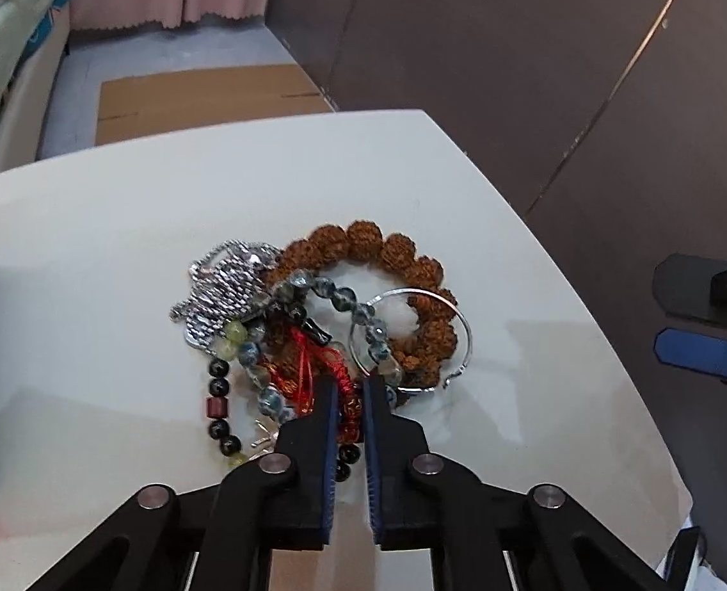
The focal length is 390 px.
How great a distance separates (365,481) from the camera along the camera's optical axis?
13.8 centimetres

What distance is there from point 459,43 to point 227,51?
3.044ft

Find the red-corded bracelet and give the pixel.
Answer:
(314, 362)

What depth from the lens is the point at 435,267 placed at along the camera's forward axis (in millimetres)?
184

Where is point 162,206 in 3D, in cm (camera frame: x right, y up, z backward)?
(-10.2, 4.5, -17.9)

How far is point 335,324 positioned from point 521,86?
59.6cm

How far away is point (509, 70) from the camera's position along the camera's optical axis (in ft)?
1.847

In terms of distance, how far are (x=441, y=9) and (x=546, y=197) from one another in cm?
43.9

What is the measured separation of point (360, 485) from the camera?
137mm

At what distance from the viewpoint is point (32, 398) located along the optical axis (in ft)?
0.363

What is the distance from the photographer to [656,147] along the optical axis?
397 mm

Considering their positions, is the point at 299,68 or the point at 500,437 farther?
the point at 299,68

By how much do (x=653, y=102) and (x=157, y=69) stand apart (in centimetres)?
130.1

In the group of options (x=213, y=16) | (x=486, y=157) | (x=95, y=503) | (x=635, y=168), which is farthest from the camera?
(x=213, y=16)

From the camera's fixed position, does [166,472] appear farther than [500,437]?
No

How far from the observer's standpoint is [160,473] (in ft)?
0.382

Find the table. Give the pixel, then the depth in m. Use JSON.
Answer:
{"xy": [102, 250], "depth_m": 0.155}

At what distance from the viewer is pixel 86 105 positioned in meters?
0.820

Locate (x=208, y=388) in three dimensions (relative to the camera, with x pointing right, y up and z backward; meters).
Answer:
(-0.055, -0.034, -0.131)
